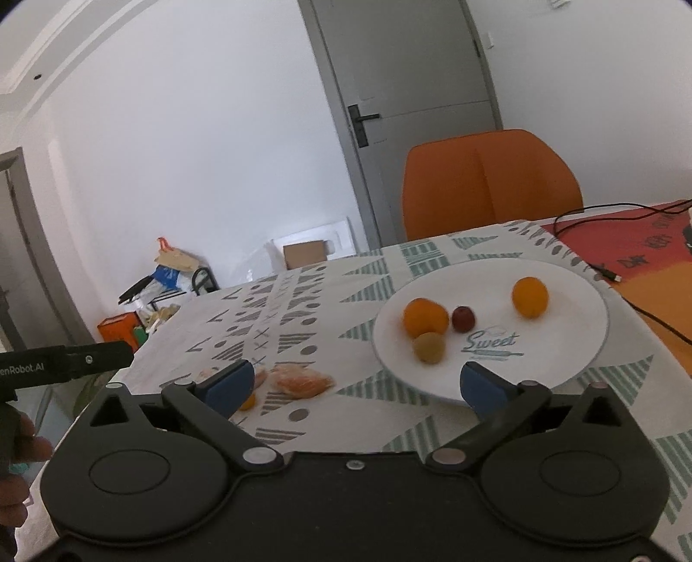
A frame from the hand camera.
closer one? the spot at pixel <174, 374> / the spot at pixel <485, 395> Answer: The spot at pixel <485, 395>.
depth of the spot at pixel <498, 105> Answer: 142.3 centimetres.
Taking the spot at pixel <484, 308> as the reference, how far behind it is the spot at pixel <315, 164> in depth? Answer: 133.1 centimetres.
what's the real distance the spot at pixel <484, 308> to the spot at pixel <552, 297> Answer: 7.1 centimetres.
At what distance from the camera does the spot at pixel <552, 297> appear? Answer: 26.7 centimetres.
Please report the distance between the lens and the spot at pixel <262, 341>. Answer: 37.8 centimetres.
